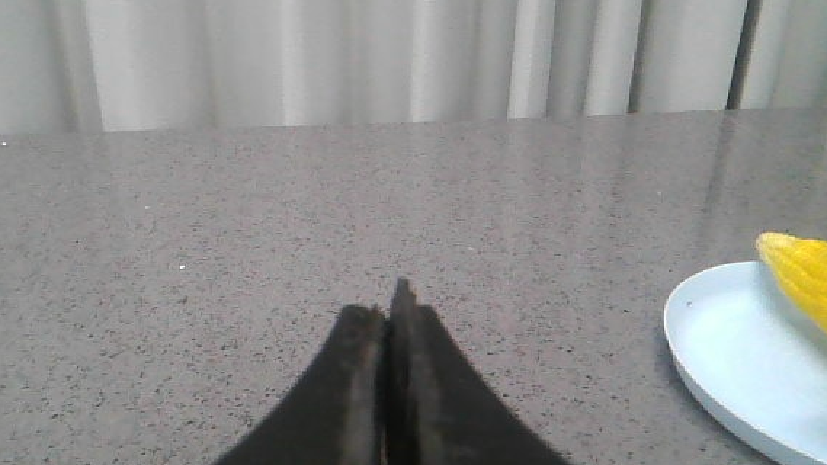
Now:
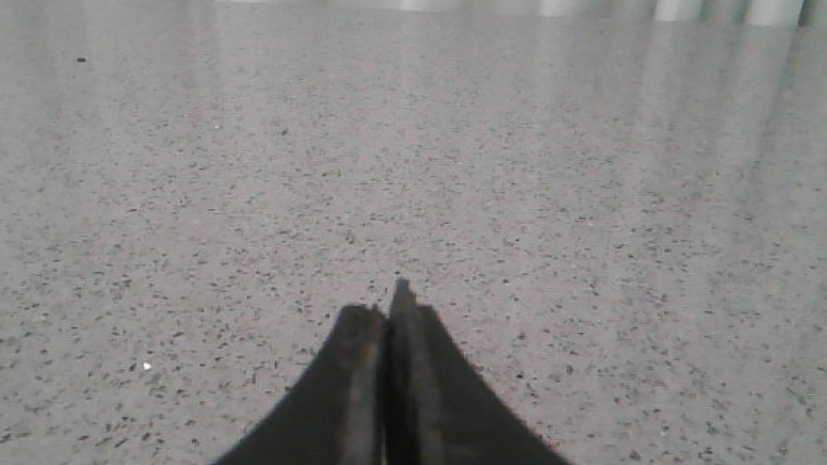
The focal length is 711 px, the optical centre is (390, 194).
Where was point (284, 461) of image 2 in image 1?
on the gripper
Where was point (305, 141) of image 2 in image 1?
[202, 307]
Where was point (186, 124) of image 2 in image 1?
[92, 299]
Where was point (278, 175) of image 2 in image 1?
[179, 352]
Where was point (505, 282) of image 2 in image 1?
hidden
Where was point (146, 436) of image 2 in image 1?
out of view
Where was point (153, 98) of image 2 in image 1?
[57, 268]
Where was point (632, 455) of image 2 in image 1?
out of view
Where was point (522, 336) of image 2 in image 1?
out of view
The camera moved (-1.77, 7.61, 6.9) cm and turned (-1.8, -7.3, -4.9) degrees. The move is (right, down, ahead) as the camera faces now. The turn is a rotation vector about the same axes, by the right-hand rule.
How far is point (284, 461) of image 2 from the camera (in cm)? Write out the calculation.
Same point in image 1: it moves with the camera, so can't triangulate
Depth by eye ≈ 7.2 cm
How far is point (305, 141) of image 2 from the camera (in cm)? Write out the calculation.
Same point in image 1: (202, 307)
Lens distortion: small
With the camera's turn undone = (202, 307) rotated by (1.8, 7.3, 4.9) degrees = (289, 269)
Disparity in y = 269 − 141 = 128 px
Pixels from centre = 269 − 194 = 75 px
Depth = (focal length × move down − pixels from centre × move ahead) / disparity = (711 × 7.61 − 75 × 6.9) / 128 = (5410.71 − 517.5) / 128 = 4893.21 / 128 = 38.2 cm
